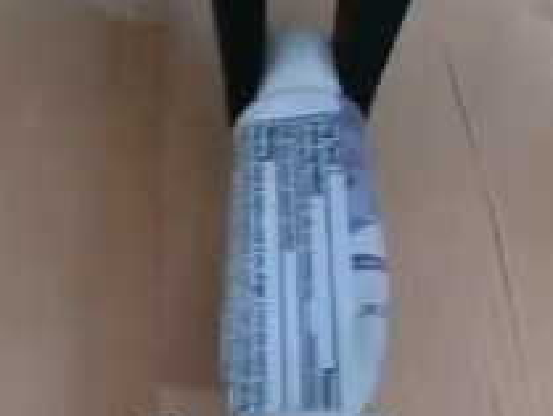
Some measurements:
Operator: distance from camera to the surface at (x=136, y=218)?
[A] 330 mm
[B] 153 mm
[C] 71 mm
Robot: B
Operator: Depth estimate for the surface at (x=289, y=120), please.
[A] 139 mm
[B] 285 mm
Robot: A
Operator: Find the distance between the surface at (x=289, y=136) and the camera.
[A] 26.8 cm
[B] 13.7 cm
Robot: B
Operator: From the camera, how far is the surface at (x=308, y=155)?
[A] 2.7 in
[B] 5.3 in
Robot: B
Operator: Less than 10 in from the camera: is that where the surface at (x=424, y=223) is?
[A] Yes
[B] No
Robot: A
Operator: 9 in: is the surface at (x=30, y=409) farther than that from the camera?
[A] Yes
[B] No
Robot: B
